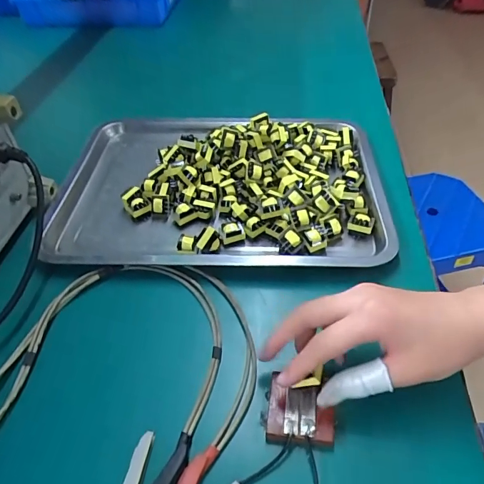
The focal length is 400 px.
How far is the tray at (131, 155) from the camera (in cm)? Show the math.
Edge pixels: (44, 215), (392, 218)
True span ≈ 43.5 cm
Apparent span = √((392 - 44)² + (218 - 215)²) = 348 px
Distance from the camera = focal length · true span / apparent span = 400 · 43.5 / 348 = 50.0 cm
